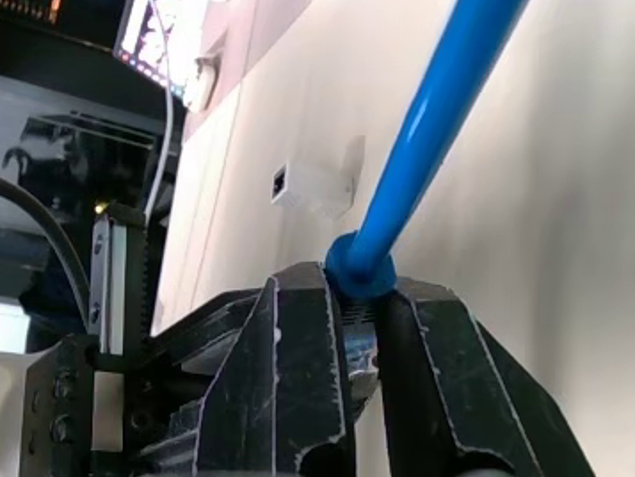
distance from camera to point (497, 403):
0.075 metres
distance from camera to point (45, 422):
0.180 metres
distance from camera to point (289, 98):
0.423 metres
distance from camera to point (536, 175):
0.208 metres
